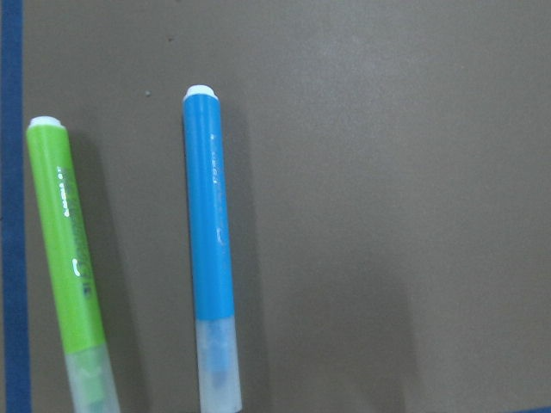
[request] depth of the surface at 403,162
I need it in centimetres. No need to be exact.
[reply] Approximately 17 centimetres
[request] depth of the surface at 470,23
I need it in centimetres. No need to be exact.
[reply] Approximately 19 centimetres
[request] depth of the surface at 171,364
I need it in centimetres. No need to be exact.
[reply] Approximately 16 centimetres
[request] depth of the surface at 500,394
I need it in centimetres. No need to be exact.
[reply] Approximately 16 centimetres
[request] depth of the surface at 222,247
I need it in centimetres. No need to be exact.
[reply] Approximately 15 centimetres
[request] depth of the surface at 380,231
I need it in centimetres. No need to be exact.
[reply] Approximately 17 centimetres
